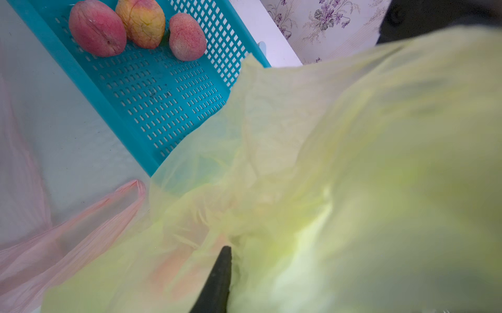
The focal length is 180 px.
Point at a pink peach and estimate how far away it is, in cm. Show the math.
Location: (187, 38)
Edge pixels: (169, 44), (201, 29)
Apparent size = √((201 − 169)² + (44 − 29)²) = 35 px
Actual size ≈ 6.1 cm
Depth = focal length × actual size ÷ apparent size = 180 × 6.1 ÷ 35 = 31.4 cm
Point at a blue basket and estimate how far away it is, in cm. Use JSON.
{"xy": [154, 96], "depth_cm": 29.7}
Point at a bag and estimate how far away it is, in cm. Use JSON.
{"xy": [44, 251], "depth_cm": 19.2}
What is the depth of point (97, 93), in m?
0.168
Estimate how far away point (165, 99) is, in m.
0.305
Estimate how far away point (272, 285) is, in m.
0.067
